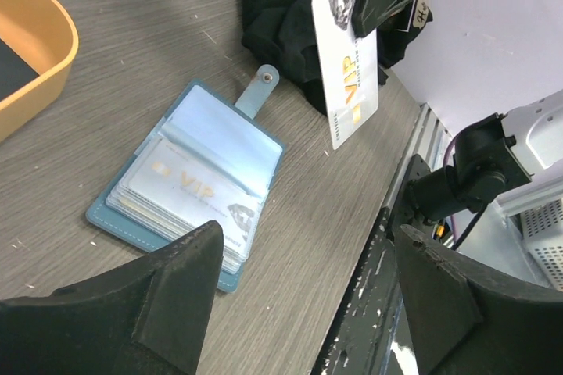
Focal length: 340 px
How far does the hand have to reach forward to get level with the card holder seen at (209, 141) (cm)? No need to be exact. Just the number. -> 12
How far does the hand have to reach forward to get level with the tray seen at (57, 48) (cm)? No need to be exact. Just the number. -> 12
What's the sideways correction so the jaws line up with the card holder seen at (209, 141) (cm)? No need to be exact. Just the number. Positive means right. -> -8
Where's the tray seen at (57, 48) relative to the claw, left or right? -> left
